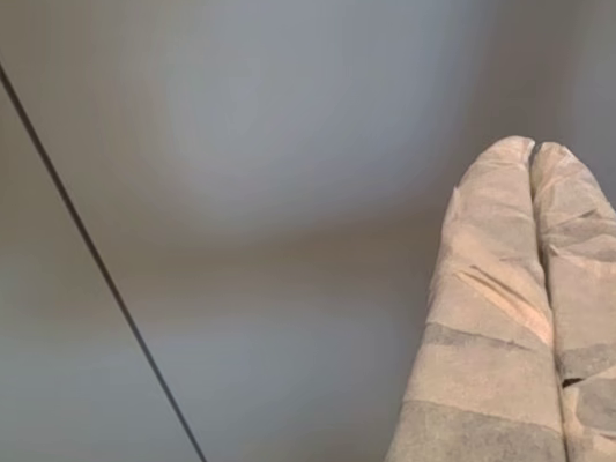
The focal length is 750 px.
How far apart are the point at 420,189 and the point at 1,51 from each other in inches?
11.84

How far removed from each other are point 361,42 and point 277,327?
0.285 metres

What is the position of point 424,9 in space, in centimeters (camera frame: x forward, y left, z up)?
(48.4, -7.7, 14.5)

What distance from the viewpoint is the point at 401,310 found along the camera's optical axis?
70.4 centimetres

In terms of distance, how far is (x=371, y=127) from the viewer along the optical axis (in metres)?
0.544

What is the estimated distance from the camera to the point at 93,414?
0.705 metres

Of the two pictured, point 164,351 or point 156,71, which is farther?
point 164,351

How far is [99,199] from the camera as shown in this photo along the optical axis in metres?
0.539

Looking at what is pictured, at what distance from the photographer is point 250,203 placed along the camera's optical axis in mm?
571

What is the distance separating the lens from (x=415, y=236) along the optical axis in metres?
0.636

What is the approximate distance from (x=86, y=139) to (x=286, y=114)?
0.124 metres

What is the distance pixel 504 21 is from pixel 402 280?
0.260 meters

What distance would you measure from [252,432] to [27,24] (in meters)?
0.479

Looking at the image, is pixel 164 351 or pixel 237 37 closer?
pixel 237 37

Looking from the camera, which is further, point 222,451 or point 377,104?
point 222,451

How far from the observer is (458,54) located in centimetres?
51.3

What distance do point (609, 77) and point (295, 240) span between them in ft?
0.916

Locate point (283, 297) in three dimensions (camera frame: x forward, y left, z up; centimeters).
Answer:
(65.3, 1.7, -5.5)

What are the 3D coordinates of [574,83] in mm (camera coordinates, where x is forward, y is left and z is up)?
(552, -205, 114)

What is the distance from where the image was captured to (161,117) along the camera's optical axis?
19.81 inches

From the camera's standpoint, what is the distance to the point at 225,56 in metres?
0.482
